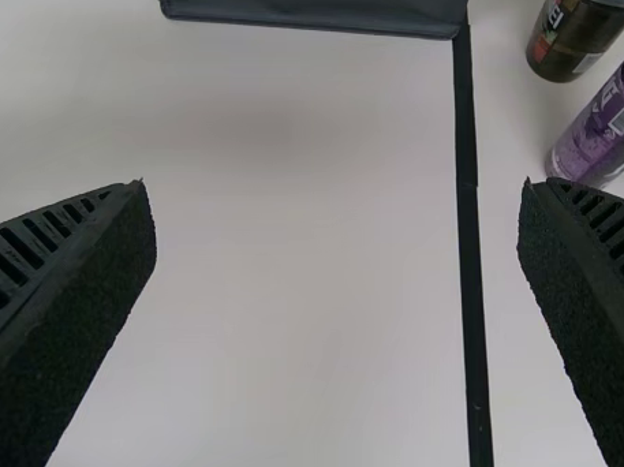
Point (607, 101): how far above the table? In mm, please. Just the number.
124
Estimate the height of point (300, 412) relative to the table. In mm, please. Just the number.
0
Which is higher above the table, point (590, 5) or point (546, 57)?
point (590, 5)
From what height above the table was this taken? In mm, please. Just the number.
433
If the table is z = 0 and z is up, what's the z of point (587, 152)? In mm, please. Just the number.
70
